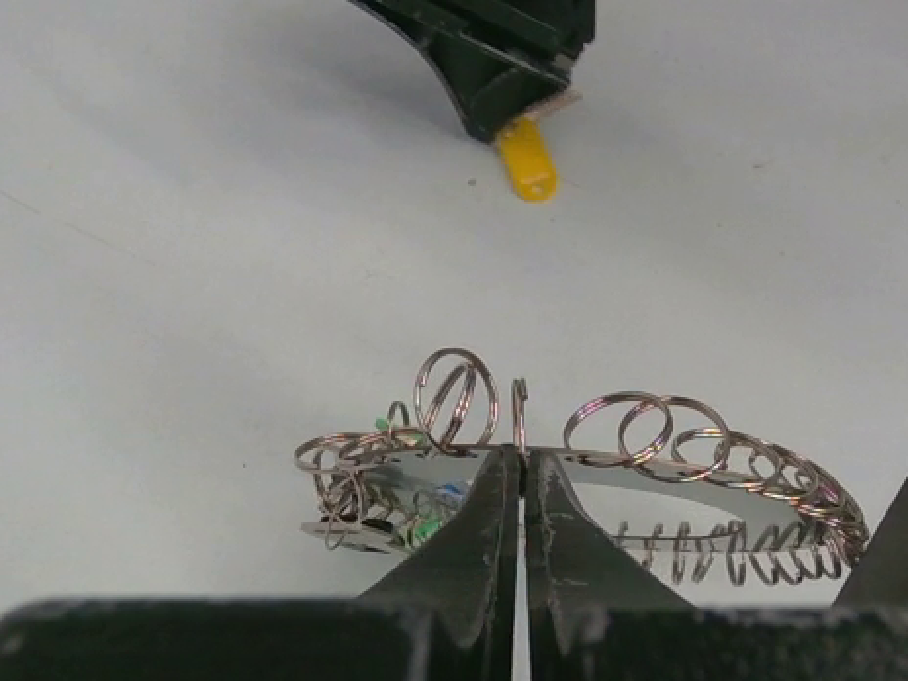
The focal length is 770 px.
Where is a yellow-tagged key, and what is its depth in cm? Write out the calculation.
Location: (521, 147)
Endpoints: (512, 123), (543, 200)
Size in pixels = √((543 - 512)² + (200 - 123)²) = 83 px
Actual size ≈ 4.1 cm
Depth = focal length × actual size / size in pixels = 770 × 4.1 / 83 = 38.0 cm
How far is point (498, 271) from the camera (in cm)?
38.0
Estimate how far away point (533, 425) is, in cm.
35.3
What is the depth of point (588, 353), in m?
0.364
